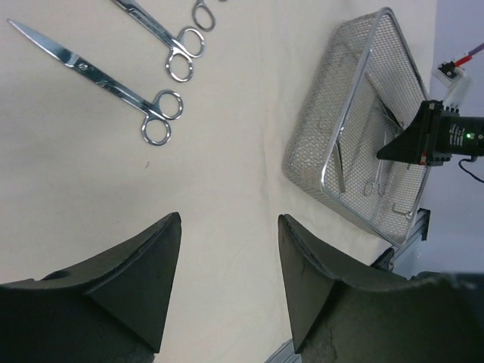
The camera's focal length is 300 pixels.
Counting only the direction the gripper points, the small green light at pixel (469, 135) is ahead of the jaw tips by 236 mm.
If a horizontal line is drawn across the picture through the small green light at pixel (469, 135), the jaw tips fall below it.
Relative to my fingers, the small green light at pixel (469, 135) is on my right.
